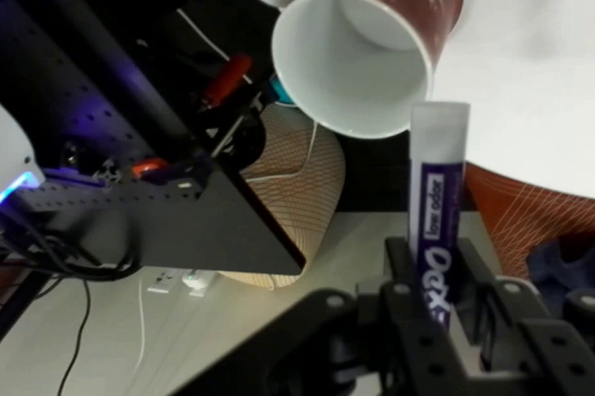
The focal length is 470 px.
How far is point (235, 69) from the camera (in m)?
0.53
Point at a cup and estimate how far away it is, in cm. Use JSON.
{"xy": [360, 34], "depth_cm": 32.6}
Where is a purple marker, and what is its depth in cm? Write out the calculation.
Pixel: (439, 123)
Endpoints: (409, 211), (458, 216)
Size in pixels = sqrt((458 - 409)^2 + (216 - 211)^2) = 49 px
Actual size: about 1.6 cm
Depth = focal length * actual size / size in pixels = 470 * 1.6 / 49 = 15.3 cm
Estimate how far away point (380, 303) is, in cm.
12.5
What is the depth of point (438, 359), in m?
0.09
